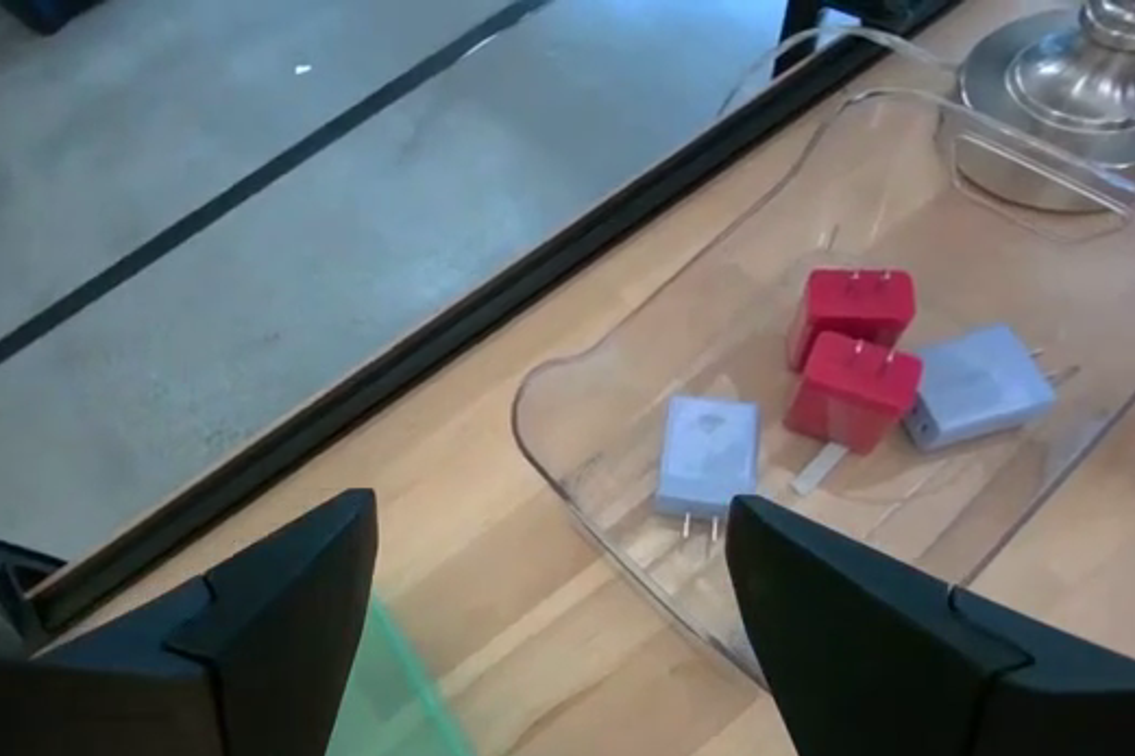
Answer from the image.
The width across the red block at [857, 391] works out to 4.6 centimeters.
In camera coordinates, the red block at [857, 391] has a depth of 31.5 centimeters.
